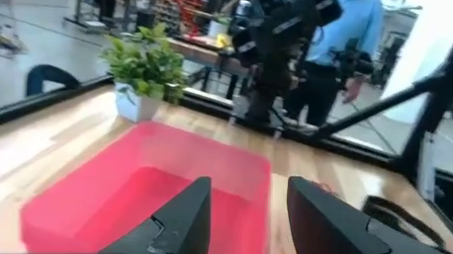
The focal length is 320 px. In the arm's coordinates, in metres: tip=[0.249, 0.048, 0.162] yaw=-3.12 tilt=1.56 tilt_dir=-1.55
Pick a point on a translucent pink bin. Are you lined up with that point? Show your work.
Translucent pink bin: at (102, 200)
Where the gripper would land if lowered straight down: below the image
Offset right in the image ≈ -0.112 m
Offset up in the image ≈ 0.223 m
Image right, in the arm's axes = (cos(yaw), sin(yaw)) = (cos(-3.12), sin(-3.12)) = (-1.000, -0.022)
Image up, in the arm's axes = (-sin(yaw), cos(yaw)) = (0.022, -1.000)
Move = offset right × image right + offset up × image up = -0.112 × (-1.000, -0.022) + 0.223 × (0.022, -1.000) = (0.117, -0.221) m
Goal = tip + move = (0.249, 0.048) + (0.117, -0.221) = (0.366, -0.173) m
Length of the move = √(0.117² + (-0.221)²) = 0.250 m
Lined up (within 0.02 m)? 0.250 ≥ 0.02, so no
